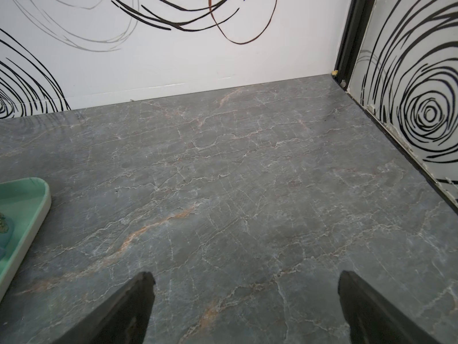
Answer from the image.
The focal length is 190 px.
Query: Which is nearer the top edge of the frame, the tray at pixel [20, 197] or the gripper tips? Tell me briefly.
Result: The tray at pixel [20, 197] is closer to the top edge than the gripper tips.
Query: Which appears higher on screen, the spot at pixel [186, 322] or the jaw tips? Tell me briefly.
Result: In the frame, the jaw tips appear higher than the spot at pixel [186, 322].
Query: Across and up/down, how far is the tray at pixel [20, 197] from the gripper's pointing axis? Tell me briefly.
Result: Move the gripper 29.1 centimeters left and 5.3 centimeters down.
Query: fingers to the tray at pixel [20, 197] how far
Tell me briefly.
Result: Distance is 33.1 centimeters.
